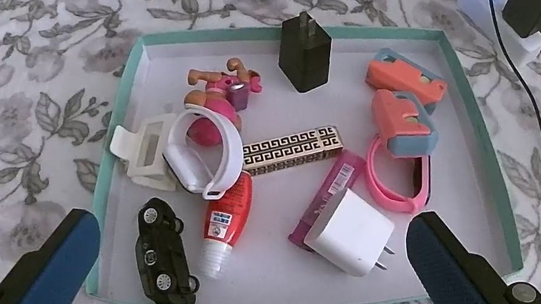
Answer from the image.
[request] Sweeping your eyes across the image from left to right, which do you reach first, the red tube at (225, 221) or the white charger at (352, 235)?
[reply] the red tube
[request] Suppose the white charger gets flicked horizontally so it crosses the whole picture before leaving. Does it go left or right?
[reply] left
